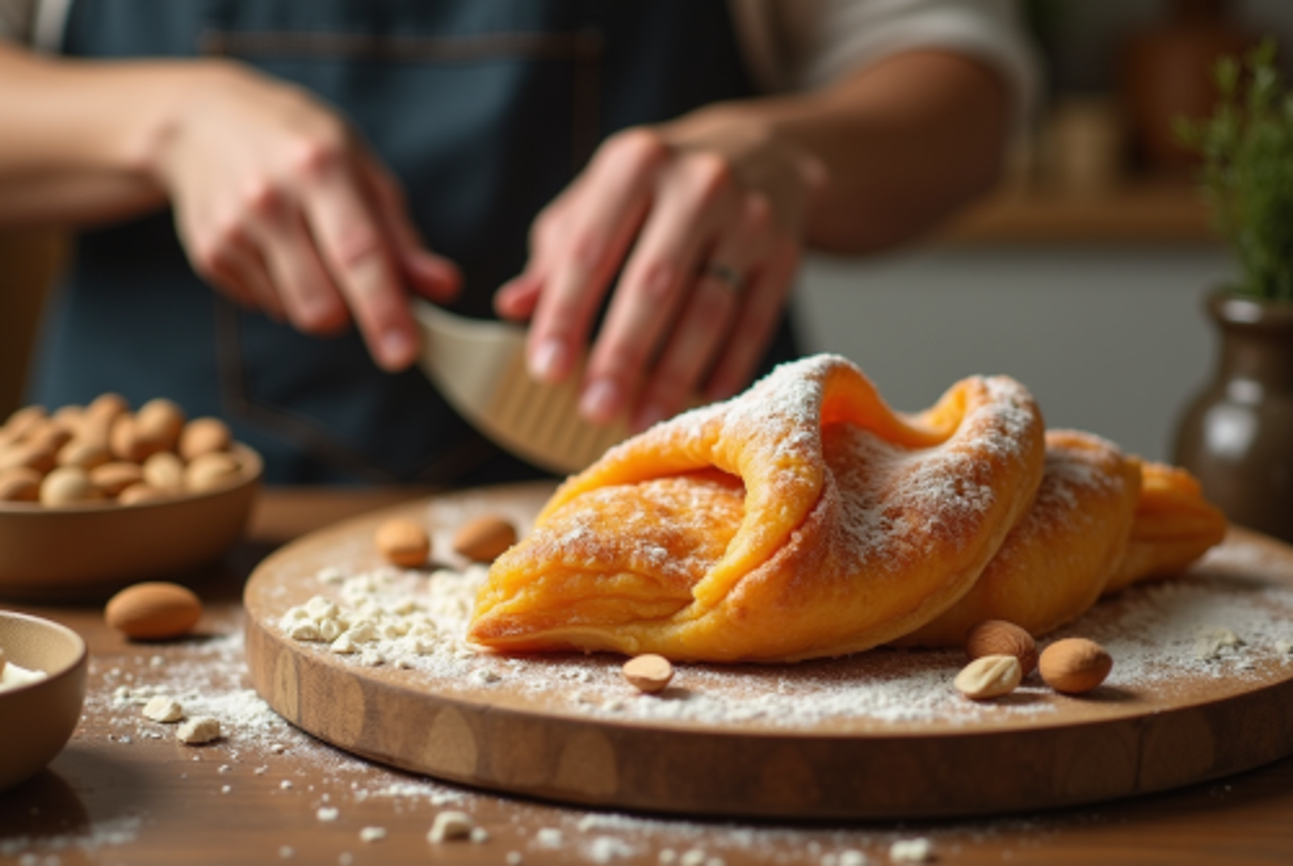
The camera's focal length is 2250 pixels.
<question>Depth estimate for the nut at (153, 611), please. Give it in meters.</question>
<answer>0.596</answer>
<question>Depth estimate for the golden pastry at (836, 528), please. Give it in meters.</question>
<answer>0.536</answer>
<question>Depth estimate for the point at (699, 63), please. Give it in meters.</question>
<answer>0.869</answer>
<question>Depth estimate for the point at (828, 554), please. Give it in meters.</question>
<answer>0.531</answer>
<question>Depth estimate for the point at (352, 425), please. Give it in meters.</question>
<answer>0.853</answer>
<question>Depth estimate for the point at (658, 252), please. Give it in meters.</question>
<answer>0.707</answer>
